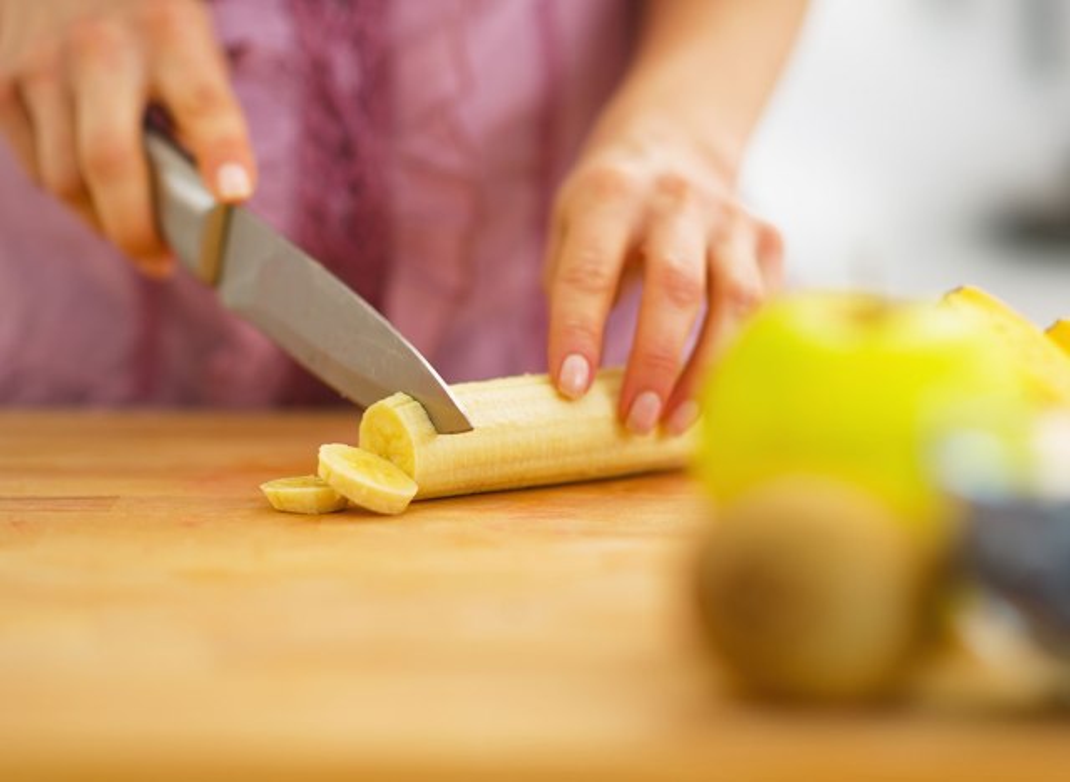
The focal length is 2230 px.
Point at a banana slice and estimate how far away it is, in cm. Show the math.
Pixel: (365, 478)
Edges: (320, 455), (410, 502)
Size in pixels = √((410 − 320)² + (502 − 455)²) = 102 px
Actual size ≈ 3.3 cm
Distance = focal length × actual size ÷ size in pixels = 2230 × 3.3 ÷ 102 = 72.1 cm
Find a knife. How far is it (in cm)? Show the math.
Pixel: (290, 294)
Edges: (146, 151), (460, 431)
Size in pixels = √((460 − 146)² + (431 − 151)²) = 421 px
Actual size ≈ 15.1 cm
Distance = focal length × actual size ÷ size in pixels = 2230 × 15.1 ÷ 421 = 80.0 cm
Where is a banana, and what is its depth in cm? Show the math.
Pixel: (517, 436)
Edges: (360, 440), (694, 436)
Size in pixels = √((694 − 360)² + (440 − 436)²) = 334 px
Actual size ≈ 11.5 cm
Distance = focal length × actual size ÷ size in pixels = 2230 × 11.5 ÷ 334 = 76.8 cm
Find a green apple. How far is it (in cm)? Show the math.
Pixel: (856, 396)
Edges: (706, 413), (1020, 380)
Size in pixels = √((1020 − 706)² + (413 − 380)²) = 316 px
Actual size ≈ 8.1 cm
Distance = focal length × actual size ÷ size in pixels = 2230 × 8.1 ÷ 316 = 57.2 cm
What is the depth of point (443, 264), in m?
0.965
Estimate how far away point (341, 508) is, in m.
0.737
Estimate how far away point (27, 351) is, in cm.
100.4
